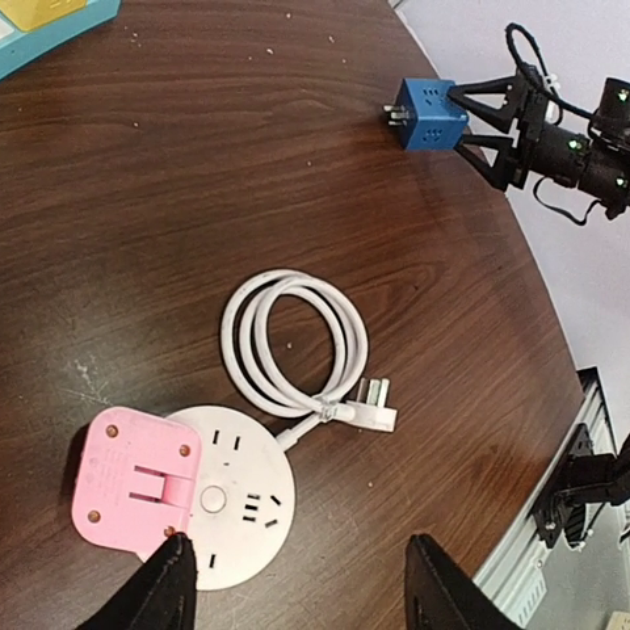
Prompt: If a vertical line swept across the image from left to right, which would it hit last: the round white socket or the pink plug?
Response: the round white socket

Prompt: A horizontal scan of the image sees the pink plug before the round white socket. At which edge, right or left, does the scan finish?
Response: right

